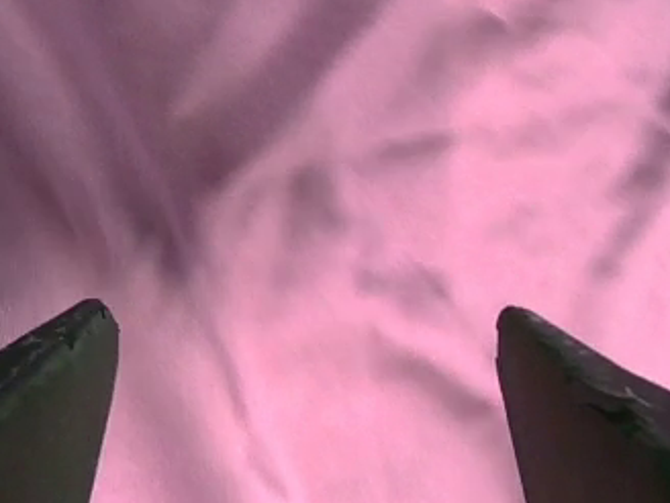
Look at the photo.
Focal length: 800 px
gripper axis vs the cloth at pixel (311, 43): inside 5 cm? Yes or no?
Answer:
yes
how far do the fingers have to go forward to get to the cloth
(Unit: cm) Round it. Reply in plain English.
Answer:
Something like 6 cm.
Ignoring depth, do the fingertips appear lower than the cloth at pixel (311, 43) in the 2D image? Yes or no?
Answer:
Yes.
